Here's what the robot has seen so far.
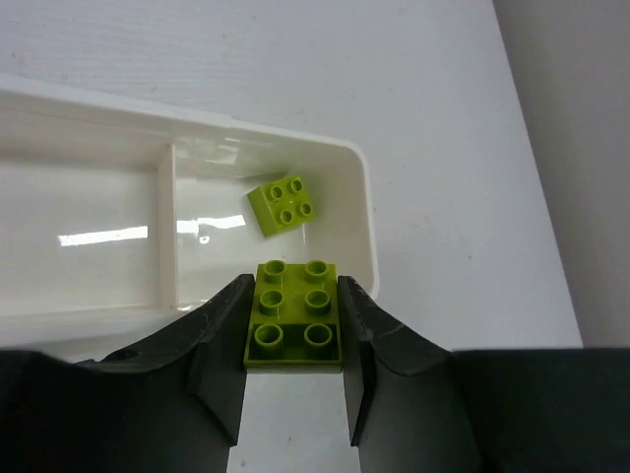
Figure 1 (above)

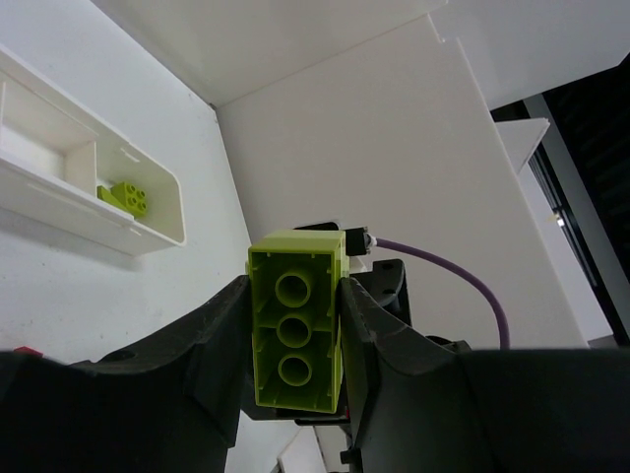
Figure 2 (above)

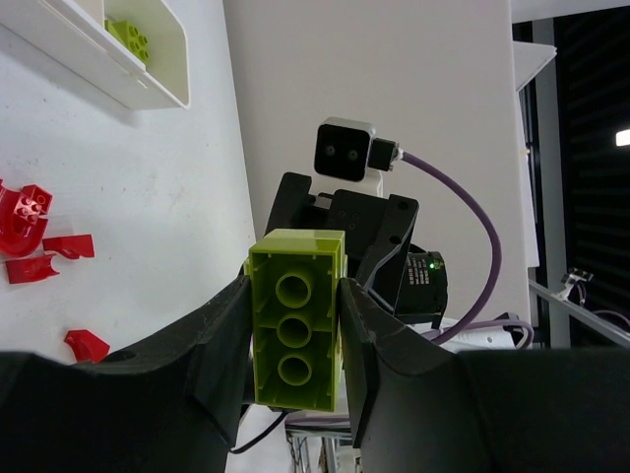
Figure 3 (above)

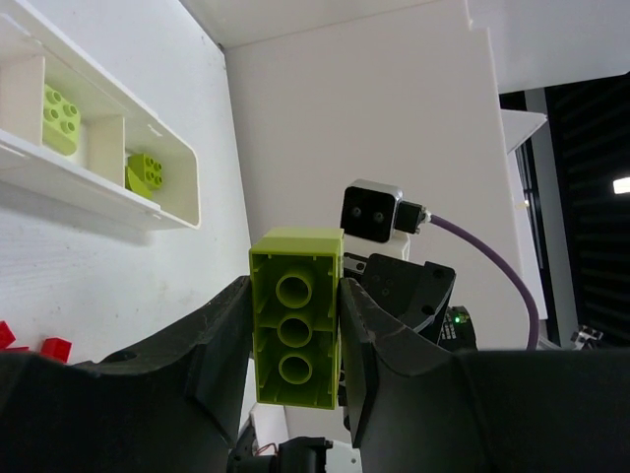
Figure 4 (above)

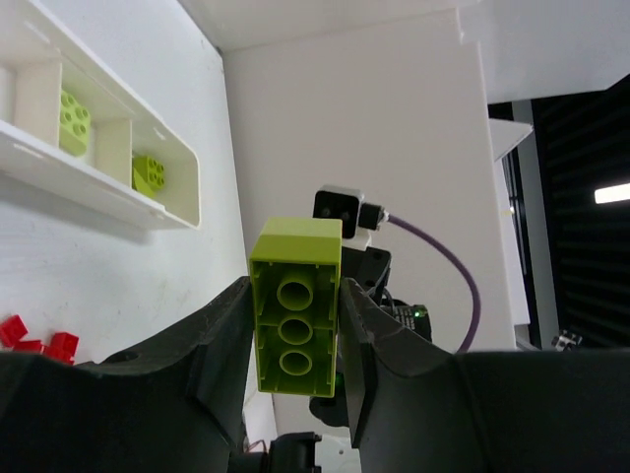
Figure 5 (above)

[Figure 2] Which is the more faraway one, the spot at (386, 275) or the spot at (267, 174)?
The spot at (267, 174).

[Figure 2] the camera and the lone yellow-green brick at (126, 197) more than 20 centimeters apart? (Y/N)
Y.

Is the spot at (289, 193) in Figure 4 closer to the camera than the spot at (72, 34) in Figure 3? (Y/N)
N.

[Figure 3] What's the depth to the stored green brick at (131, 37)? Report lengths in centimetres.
~38.2 centimeters.

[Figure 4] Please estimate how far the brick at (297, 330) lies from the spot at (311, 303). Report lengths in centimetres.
~1.2 centimeters.

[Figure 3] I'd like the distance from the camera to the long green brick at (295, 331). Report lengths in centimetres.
~14.3 centimeters.

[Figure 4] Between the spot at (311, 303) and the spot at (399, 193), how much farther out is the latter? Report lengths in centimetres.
~14.8 centimeters.

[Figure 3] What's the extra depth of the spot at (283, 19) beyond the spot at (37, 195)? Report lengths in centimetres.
~49.6 centimeters.

